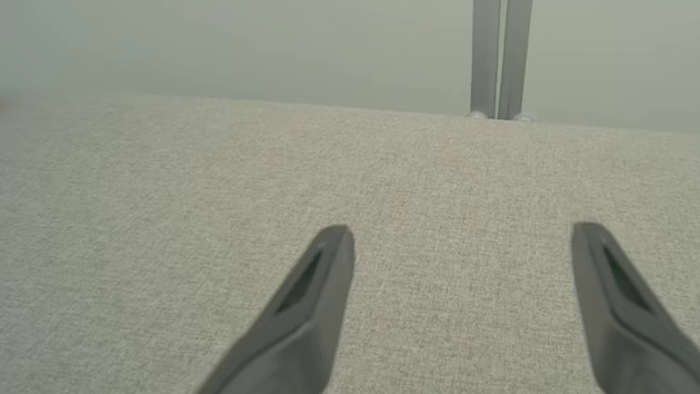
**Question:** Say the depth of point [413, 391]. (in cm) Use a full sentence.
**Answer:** In this image, the depth of point [413, 391] is roughly 23.8 cm.

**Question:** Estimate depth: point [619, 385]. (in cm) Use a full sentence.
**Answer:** The distance from the camera to point [619, 385] is 7.9 cm.

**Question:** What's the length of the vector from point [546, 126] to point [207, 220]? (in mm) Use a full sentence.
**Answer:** The Euclidean distance from point [546, 126] to point [207, 220] measures 289 mm.

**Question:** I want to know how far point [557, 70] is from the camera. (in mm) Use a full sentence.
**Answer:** In camera coordinates, point [557, 70] has a depth of 718 mm.

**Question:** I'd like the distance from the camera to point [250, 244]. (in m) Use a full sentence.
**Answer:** Seen from the camera, point [250, 244] lies at a depth of 0.332 m.

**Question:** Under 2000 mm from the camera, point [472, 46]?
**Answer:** yes

